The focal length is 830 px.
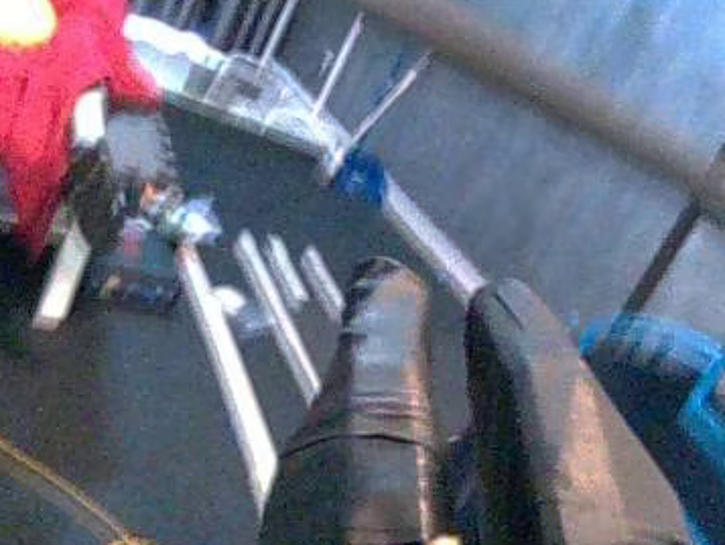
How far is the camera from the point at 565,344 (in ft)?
0.276

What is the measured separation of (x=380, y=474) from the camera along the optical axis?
0.228 feet

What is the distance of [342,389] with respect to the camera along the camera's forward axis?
0.257 ft

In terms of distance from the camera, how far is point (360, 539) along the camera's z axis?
0.065m

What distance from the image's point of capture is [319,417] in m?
0.077

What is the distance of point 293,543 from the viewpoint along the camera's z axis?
6.9 centimetres

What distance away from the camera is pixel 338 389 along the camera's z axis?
7.9cm

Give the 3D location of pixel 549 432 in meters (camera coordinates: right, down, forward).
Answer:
(0.016, 0.014, 0.072)

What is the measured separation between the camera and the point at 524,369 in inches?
3.13

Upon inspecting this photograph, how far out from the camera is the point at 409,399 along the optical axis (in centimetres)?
7.7
